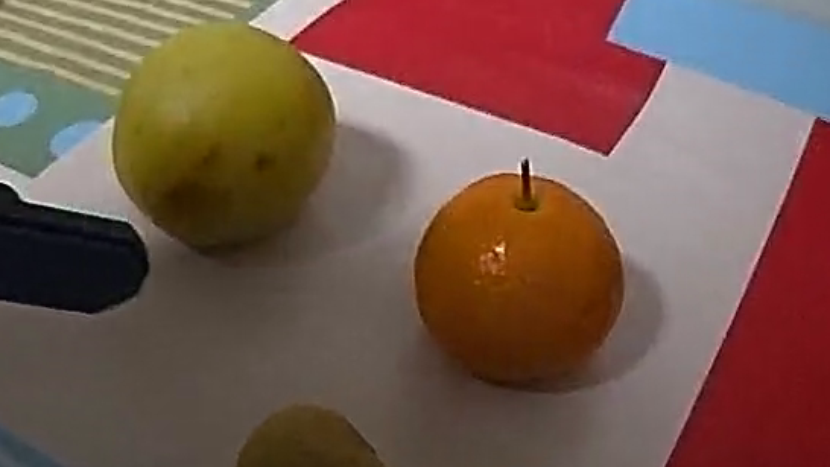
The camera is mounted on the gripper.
(1) Is the big yellow-green fruit @ (227, 119)'s pixel column index in the image higher than the orange @ (523, 277)'s?
Solution: No.
(2) If columns are counted from the image's right edge, is the orange @ (523, 277)'s column number minus the big yellow-green fruit @ (227, 119)'s negative or positive?
Solution: Negative.
